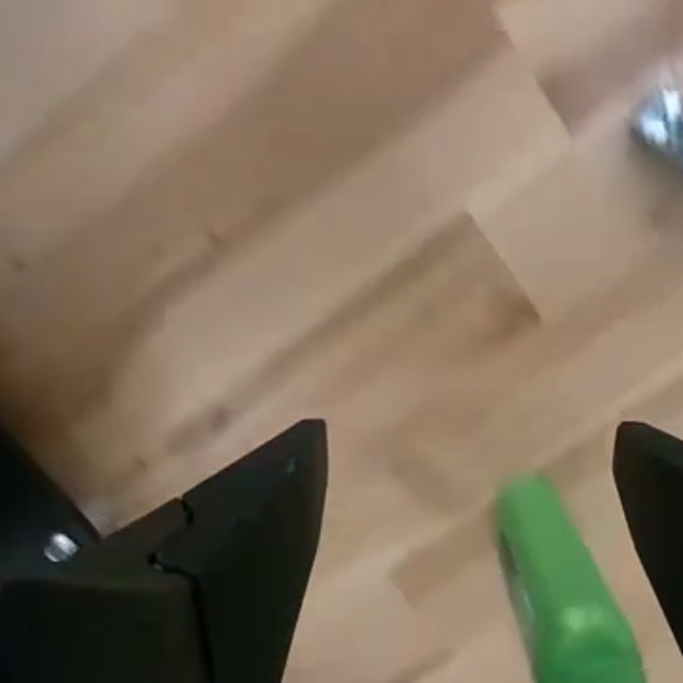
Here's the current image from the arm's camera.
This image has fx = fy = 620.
In the end effector frame, the vertical misalignment between the approach axis and the green bottle @ [573, 625] is 0.054 m down.
The green bottle @ [573, 625] lies to the gripper's right.
Counting only the direction the gripper points, the green bottle @ [573, 625] is ahead of the jaw tips by 0.015 m.
